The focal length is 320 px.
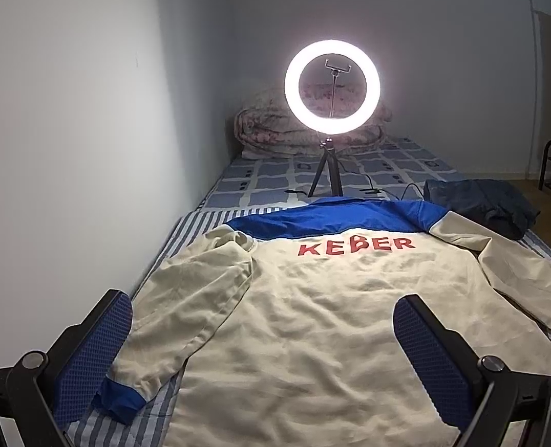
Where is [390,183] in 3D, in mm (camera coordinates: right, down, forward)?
(469, -156, 1225)

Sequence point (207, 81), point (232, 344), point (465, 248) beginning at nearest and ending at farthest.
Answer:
point (232, 344), point (465, 248), point (207, 81)

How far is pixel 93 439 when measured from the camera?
0.288 m

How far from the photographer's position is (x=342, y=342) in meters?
0.458

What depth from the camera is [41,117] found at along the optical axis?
36.9cm

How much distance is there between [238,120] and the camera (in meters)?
1.505

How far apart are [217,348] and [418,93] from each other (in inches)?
83.60

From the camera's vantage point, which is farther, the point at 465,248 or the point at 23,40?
the point at 465,248

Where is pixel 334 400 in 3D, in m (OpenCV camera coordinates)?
(0.078, 0.230, 0.361)

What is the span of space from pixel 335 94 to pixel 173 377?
854 millimetres

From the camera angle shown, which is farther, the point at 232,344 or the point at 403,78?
the point at 403,78

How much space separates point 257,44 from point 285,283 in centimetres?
176.2

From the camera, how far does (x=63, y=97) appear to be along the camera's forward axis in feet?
1.357

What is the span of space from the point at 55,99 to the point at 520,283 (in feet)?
3.038

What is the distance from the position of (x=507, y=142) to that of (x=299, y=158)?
186.0cm

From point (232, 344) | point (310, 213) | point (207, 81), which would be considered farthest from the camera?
point (207, 81)

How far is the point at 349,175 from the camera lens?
4.403ft

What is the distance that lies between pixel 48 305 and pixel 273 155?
1.343m

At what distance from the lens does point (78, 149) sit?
46.8 centimetres

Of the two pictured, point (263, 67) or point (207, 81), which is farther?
point (263, 67)

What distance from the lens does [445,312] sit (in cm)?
48.4

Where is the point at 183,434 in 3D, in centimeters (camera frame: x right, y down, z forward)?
(-10.9, 26.5, 31.8)

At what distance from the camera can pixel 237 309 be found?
544mm
